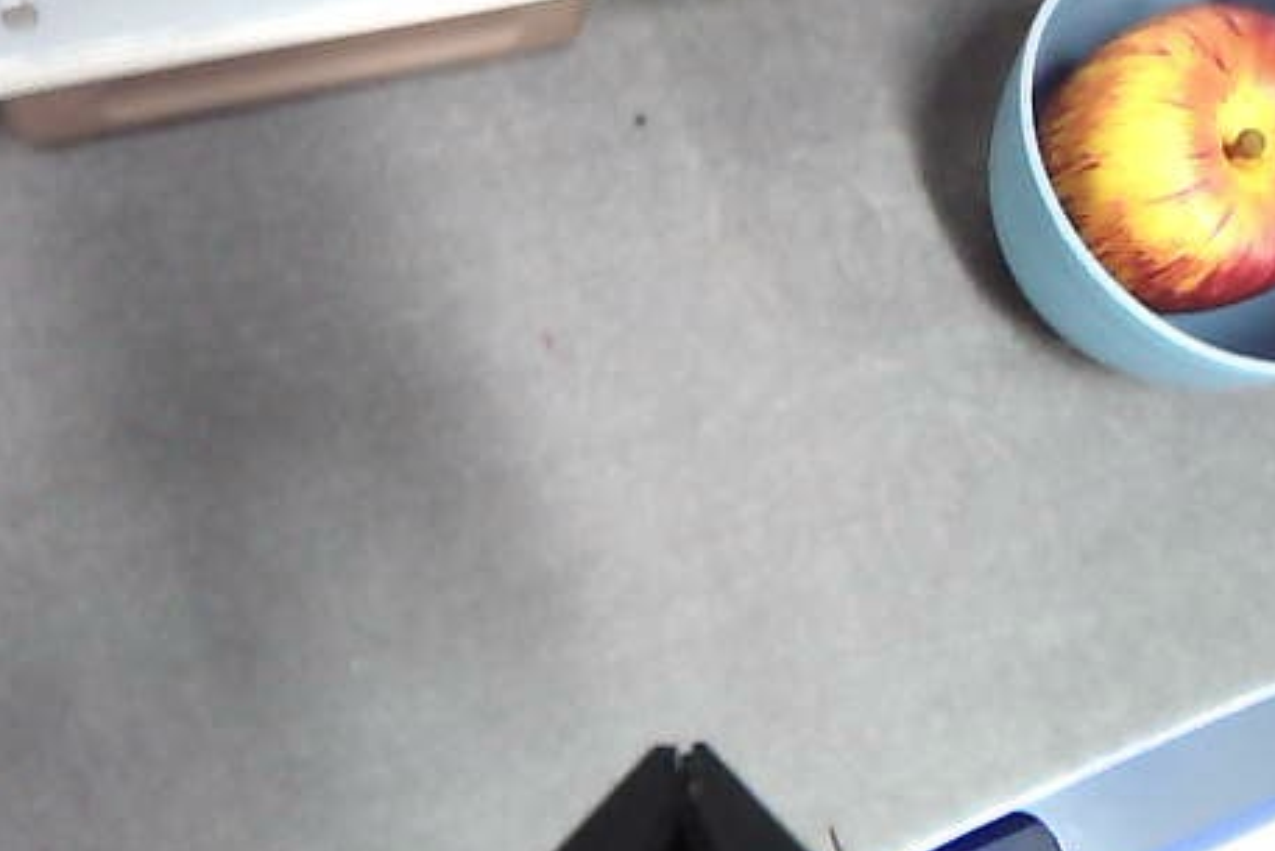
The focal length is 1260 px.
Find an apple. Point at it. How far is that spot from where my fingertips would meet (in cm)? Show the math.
Where the fingertips would meet: at (678, 785), depth ≈ 13.3 cm
Apple: at (1201, 143), depth ≈ 29.4 cm
Ahead = object depth - fingertip depth = 29.4 - 13.3 = 16.1 cm
Right of the fingertips ≈ 12.1 cm
Down from the fingertips ≈ -11.6 cm
Distance = √(ahead² + right² + down²) = √(16.1² + 12.1² + (-11.6)²) = 23.2 cm
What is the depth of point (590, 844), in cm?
10.6
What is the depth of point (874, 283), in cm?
33.6
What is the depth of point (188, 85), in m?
0.301
